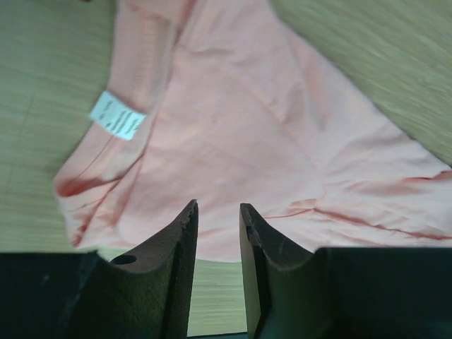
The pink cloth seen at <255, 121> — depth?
24.9 cm
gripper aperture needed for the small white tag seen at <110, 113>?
3.3 cm
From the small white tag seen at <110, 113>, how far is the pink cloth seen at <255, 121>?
12.0 cm
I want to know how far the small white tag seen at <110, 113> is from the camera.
20.2 cm
